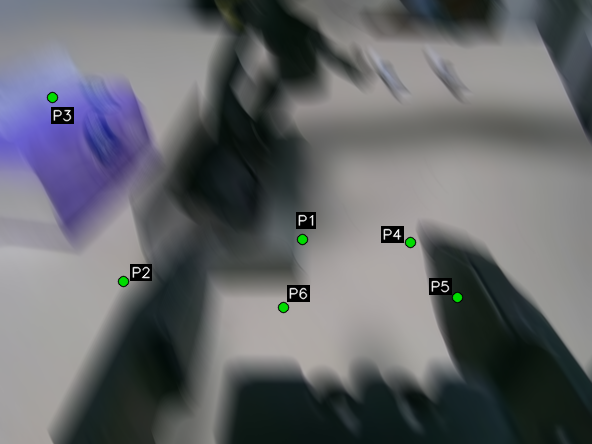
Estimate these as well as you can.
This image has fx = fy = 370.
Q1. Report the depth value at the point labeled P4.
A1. It's 23 cm away.

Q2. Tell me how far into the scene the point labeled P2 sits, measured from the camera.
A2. It's 21 cm away.

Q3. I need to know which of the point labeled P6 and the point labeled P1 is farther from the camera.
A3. My answer is the point labeled P1.

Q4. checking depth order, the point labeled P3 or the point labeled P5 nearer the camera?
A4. The point labeled P5 is in front.

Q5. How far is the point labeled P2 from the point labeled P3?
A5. Best guess: 16 cm.

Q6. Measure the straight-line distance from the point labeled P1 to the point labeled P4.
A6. My estimate is 7 cm.

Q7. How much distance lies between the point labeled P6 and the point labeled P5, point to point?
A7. Straight line: 11 cm.

